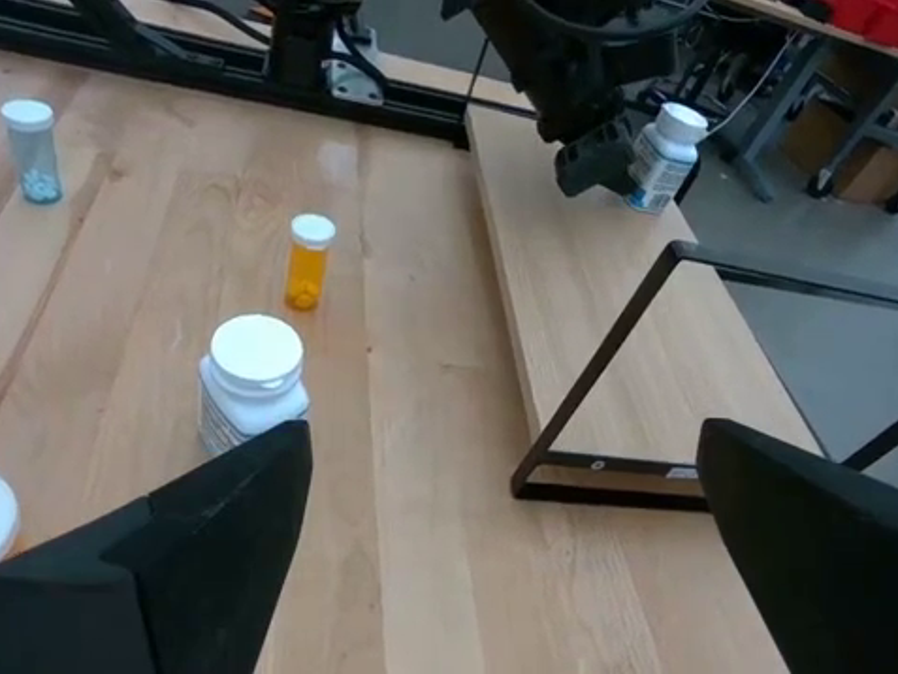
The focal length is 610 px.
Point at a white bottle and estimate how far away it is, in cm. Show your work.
Location: (251, 388)
Edge pixels: (202, 385), (302, 385)
Apparent size = 302 - 202 = 100 px
Physical size ≈ 4.4 cm
Depth = focal length × physical size / apparent size = 610 × 4.4 / 100 = 26.8 cm
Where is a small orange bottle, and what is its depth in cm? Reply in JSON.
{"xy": [315, 230], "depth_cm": 36.4}
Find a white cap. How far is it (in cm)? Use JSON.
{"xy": [25, 112], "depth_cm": 36.4}
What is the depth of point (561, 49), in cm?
42.9
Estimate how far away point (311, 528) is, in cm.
30.1
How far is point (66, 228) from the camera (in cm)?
39.1
